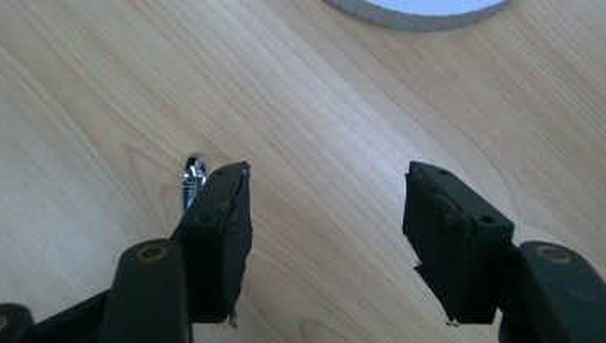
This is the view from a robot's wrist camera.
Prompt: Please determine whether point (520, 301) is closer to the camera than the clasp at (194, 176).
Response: yes

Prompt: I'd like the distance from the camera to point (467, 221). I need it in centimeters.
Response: 7.2 centimeters

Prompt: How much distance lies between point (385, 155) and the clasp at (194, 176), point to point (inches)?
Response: 3.9 inches

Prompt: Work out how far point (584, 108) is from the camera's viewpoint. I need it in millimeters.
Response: 199 millimeters

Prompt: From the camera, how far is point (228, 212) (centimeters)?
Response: 7.7 centimeters

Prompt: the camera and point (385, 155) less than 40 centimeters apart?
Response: yes

